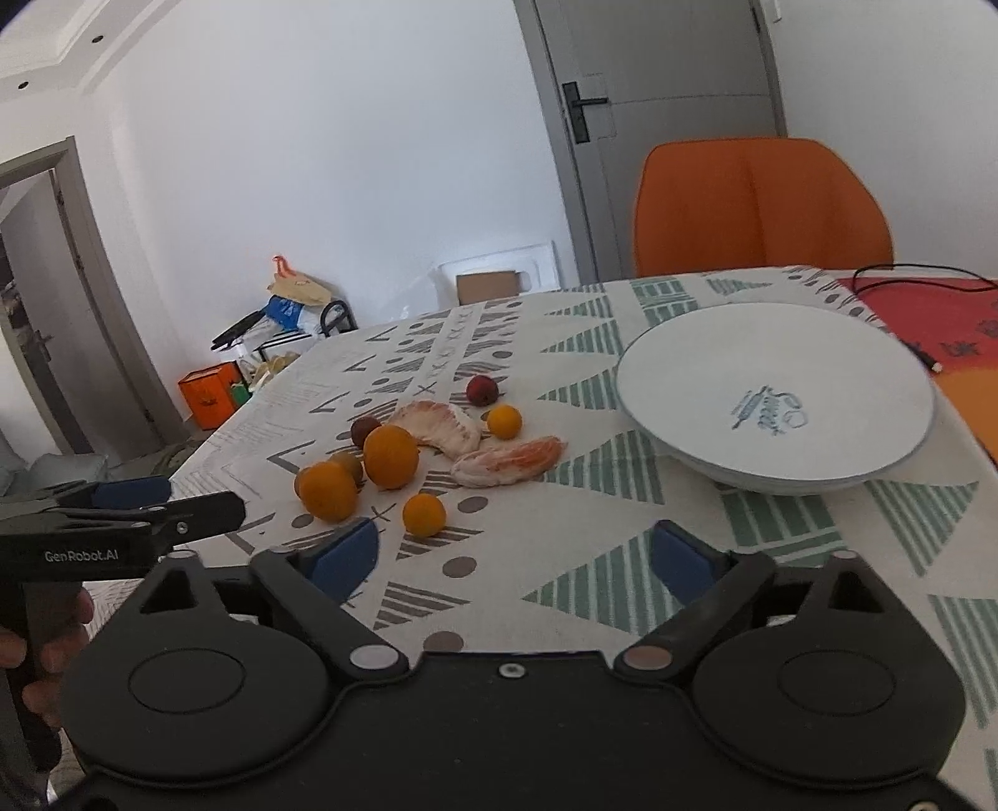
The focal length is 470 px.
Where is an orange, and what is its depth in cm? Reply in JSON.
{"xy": [390, 446], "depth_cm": 28.7}
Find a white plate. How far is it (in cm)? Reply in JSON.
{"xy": [771, 398], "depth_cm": 27.3}
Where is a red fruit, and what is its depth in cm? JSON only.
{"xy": [483, 390], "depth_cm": 35.1}
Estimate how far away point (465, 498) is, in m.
0.275
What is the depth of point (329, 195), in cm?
165.4
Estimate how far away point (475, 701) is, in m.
0.049
